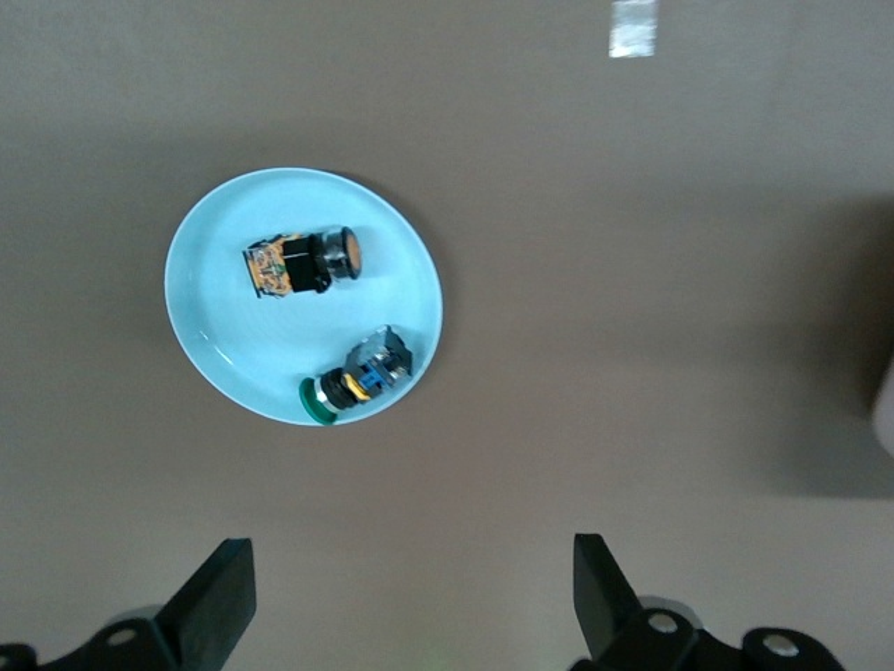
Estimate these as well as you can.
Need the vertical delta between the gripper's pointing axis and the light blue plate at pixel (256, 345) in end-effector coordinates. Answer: Up by 0.038 metres
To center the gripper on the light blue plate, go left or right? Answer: Left
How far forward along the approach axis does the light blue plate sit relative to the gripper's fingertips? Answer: Approximately 0.236 metres
